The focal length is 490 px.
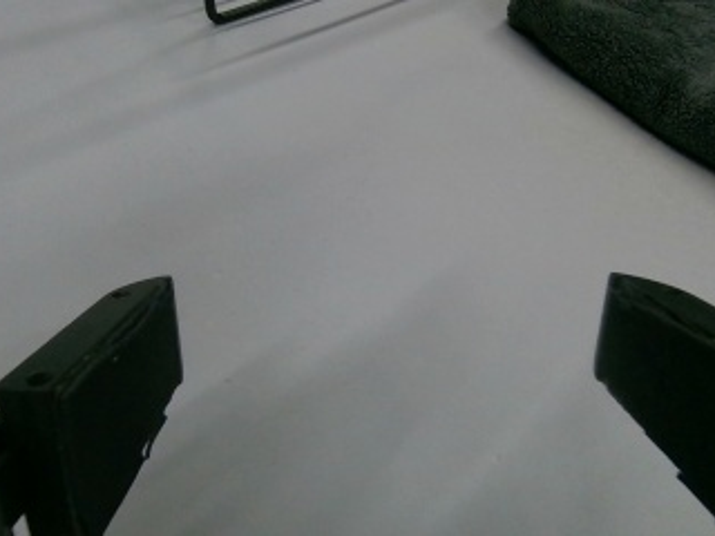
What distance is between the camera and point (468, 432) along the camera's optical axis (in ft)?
0.422

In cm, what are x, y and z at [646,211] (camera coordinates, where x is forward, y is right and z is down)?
(18.4, 10.8, -2.1)

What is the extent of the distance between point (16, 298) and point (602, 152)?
0.698ft

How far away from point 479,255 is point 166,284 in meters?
0.106

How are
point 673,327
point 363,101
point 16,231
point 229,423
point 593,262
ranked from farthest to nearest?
point 363,101
point 593,262
point 16,231
point 229,423
point 673,327

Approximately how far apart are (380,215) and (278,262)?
0.040m

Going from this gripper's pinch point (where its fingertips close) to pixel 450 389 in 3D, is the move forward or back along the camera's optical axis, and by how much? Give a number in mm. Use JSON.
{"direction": "forward", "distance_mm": 21}

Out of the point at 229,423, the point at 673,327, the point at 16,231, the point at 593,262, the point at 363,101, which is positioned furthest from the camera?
the point at 363,101

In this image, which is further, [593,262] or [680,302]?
[593,262]

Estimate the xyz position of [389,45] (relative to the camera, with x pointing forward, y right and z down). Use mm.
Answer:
(219, 14, -100)

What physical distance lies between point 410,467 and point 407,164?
0.106 meters

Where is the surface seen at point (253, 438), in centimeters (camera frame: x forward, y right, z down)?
(12.0, -2.6, 4.3)

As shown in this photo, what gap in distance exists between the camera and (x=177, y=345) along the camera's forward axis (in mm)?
90

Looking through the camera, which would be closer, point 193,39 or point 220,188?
point 220,188

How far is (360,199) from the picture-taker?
167mm

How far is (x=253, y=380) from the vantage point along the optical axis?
0.419ft

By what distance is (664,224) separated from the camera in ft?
0.598

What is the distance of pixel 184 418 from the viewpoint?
4.72 inches

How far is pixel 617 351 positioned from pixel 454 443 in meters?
0.054

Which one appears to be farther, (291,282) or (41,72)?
(41,72)

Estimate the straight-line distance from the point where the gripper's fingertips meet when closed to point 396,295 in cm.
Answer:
3.5

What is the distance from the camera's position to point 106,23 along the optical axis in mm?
200

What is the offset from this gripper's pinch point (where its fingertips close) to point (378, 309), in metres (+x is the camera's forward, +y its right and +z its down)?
(0.031, 0.001, 0.005)

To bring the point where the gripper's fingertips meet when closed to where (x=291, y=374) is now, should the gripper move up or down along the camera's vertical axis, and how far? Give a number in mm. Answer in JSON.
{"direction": "down", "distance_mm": 21}

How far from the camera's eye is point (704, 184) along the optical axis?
0.648 feet

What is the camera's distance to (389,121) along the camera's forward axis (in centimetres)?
19.1
